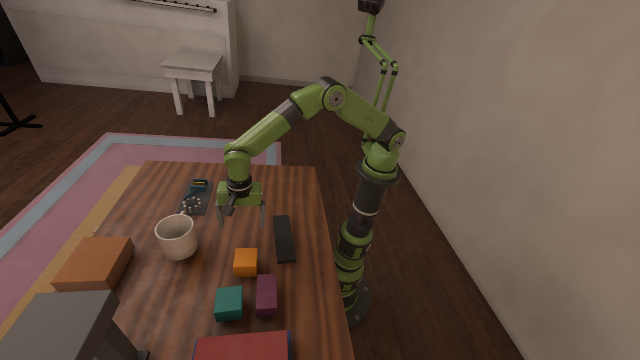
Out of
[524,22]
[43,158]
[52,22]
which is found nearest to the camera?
[524,22]

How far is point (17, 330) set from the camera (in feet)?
1.106

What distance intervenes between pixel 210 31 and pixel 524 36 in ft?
10.298

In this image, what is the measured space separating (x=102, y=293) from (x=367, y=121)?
67.7 cm

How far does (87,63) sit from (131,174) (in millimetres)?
2170

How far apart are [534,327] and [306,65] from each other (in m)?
4.186

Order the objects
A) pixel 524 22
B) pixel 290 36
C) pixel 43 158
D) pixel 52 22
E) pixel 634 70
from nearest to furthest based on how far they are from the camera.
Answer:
1. pixel 634 70
2. pixel 524 22
3. pixel 43 158
4. pixel 52 22
5. pixel 290 36

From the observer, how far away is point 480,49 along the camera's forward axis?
1.743m

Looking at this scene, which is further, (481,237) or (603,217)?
(481,237)

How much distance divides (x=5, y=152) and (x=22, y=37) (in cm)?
175.6

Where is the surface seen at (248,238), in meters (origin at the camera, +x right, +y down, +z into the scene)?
(-0.225, 0.184, 0.794)

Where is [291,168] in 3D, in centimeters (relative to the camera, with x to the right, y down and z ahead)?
(-12.7, -5.1, 111.8)

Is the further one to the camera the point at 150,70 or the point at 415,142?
the point at 150,70

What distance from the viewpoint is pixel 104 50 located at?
3.025m

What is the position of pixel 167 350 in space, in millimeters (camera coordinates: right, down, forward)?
(-327, 365, 539)

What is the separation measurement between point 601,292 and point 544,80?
3.399ft

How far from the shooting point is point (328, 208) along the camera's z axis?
2.105 m

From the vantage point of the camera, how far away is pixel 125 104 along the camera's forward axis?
3.007 meters

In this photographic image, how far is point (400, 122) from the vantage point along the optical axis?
110.33 inches

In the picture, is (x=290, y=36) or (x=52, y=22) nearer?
(x=52, y=22)

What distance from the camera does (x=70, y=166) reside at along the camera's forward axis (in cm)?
203.5

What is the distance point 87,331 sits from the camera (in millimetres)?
347

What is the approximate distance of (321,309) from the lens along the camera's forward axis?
2.143 feet
